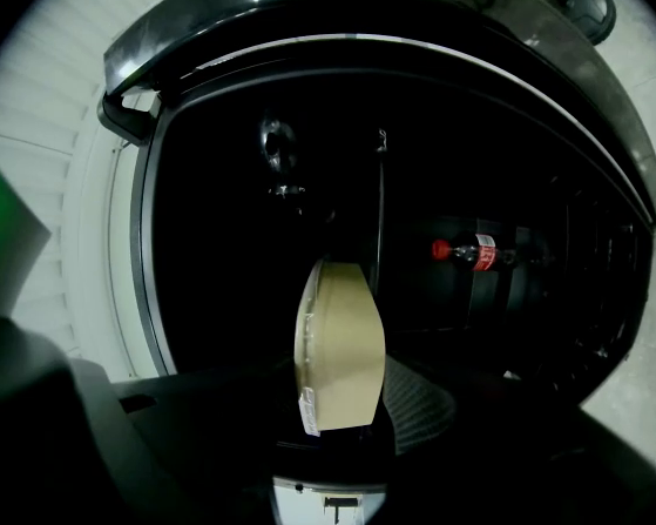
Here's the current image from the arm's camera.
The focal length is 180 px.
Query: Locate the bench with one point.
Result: no bench in view
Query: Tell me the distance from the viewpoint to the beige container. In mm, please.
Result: ~90mm
